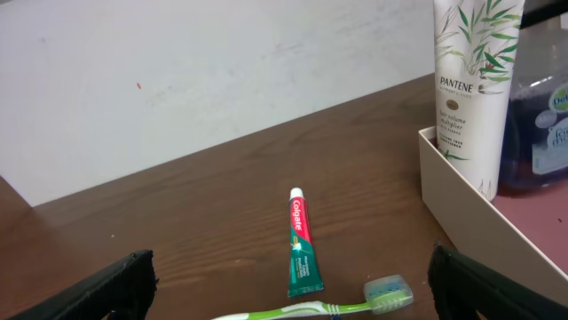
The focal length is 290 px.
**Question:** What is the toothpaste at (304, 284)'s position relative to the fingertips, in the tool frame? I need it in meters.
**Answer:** right 0.018, down 0.153 and forward 0.123

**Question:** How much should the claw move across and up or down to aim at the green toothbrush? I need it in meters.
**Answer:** right 0.085 and down 0.131

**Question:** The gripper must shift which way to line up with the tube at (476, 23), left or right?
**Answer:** right

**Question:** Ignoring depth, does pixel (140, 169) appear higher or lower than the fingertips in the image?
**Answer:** higher

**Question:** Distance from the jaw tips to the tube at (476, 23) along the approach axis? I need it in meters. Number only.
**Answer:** 0.145

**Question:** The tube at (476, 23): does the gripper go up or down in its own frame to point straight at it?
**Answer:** up

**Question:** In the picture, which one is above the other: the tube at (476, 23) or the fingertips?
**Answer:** the tube at (476, 23)

